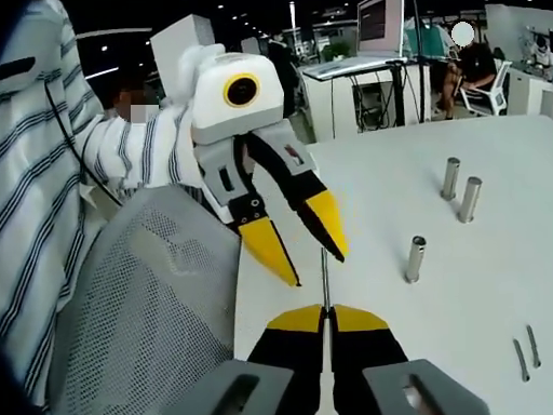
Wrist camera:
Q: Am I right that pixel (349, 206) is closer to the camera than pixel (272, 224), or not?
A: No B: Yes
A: A: No
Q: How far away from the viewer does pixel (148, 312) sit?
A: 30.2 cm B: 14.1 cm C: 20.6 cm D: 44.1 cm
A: C: 20.6 cm
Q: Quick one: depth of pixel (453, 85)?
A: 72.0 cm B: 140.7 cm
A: B: 140.7 cm
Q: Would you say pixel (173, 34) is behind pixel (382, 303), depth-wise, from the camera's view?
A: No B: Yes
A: B: Yes
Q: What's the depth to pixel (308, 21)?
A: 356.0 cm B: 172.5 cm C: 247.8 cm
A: A: 356.0 cm
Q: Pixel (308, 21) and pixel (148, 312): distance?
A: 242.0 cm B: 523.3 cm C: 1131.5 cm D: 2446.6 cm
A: B: 523.3 cm
